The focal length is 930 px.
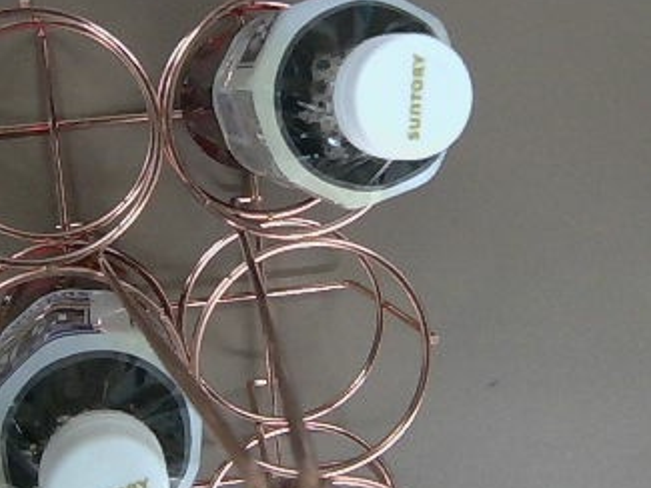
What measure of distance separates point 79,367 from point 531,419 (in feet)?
0.941

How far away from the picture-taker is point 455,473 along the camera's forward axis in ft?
1.639

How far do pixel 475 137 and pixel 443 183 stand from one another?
0.027 metres

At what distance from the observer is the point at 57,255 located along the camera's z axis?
418 mm

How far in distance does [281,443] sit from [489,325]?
120 millimetres

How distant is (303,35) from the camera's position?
0.266 m

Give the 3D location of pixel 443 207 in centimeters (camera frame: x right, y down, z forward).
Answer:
(5.8, -1.8, 46.1)

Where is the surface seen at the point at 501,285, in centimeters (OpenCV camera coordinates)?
(8.8, 2.0, 47.8)

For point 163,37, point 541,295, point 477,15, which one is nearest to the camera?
point 163,37

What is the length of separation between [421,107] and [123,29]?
0.206 meters

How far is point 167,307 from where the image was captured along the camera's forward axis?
43.9 centimetres

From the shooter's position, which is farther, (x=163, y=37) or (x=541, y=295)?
(x=541, y=295)

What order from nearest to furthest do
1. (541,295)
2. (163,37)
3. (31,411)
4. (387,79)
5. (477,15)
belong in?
(387,79), (31,411), (163,37), (477,15), (541,295)

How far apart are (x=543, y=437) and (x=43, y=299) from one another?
27.5 centimetres

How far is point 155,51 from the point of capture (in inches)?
16.26

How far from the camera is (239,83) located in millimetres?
302

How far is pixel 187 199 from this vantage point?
0.434 m

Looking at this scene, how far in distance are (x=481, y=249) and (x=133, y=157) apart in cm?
17.8

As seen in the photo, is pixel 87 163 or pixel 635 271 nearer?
pixel 87 163

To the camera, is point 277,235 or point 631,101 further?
point 631,101

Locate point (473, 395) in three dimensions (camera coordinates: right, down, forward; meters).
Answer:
(0.075, 0.077, 0.490)

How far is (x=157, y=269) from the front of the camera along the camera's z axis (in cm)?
43.9

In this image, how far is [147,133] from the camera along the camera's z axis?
0.422 m
